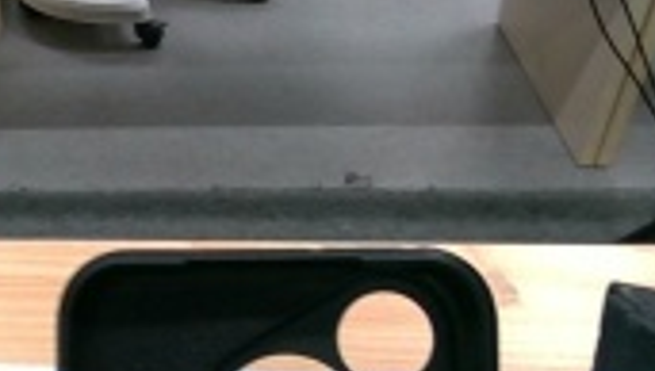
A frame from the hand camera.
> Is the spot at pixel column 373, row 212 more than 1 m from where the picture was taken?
yes
